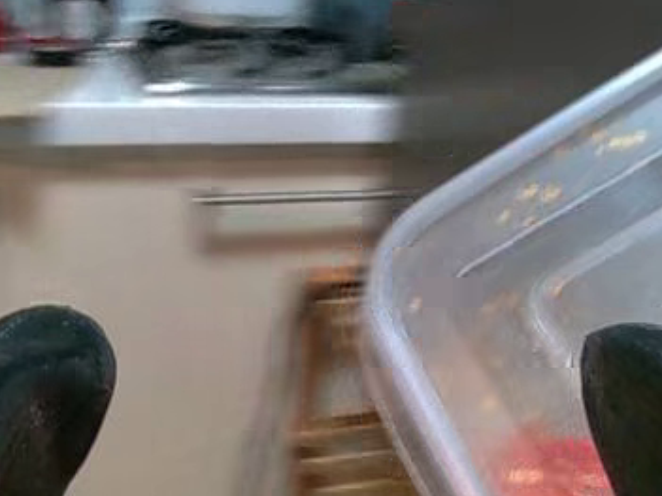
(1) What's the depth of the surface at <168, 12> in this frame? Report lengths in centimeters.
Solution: 102.5
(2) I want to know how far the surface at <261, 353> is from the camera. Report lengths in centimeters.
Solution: 81.2
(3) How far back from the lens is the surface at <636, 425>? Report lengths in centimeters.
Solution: 9.1
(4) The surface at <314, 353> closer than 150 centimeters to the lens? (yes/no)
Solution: yes
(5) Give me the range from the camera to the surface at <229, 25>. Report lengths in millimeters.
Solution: 975
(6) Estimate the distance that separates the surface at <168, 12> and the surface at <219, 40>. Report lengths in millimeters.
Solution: 133
